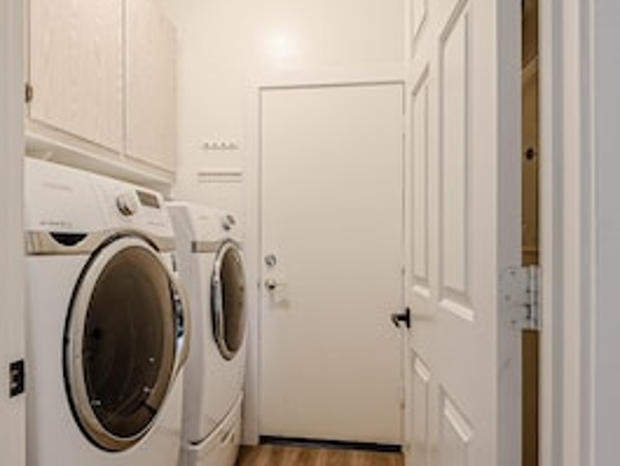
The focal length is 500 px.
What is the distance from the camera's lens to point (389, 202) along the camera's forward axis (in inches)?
99.5

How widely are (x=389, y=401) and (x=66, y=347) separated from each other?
6.15 feet

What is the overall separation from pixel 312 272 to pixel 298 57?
112 cm

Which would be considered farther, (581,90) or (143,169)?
(143,169)

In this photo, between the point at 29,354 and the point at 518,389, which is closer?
the point at 518,389

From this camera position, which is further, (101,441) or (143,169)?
(143,169)

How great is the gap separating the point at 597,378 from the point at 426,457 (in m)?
0.70

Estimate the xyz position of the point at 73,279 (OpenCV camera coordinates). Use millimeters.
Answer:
(-461, 96, 948)

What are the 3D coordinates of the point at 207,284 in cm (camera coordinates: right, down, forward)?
(-39, 20, 185)

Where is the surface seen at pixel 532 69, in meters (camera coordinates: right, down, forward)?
(0.42, -0.31, 0.97)

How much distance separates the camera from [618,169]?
56cm

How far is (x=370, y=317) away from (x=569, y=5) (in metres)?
2.04

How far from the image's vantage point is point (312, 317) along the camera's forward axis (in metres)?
2.55

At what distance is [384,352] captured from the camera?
2.49 metres

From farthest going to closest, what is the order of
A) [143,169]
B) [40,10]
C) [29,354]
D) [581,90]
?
[143,169], [40,10], [29,354], [581,90]

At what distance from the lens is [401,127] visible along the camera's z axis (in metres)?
2.51

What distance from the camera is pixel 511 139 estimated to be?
0.71 m

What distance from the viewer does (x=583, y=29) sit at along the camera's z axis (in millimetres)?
569

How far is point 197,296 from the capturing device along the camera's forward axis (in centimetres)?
179

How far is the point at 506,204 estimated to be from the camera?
704mm

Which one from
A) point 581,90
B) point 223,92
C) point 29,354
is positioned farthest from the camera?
point 223,92

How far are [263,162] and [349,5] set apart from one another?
2.97 ft

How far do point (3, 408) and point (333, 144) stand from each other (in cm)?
206
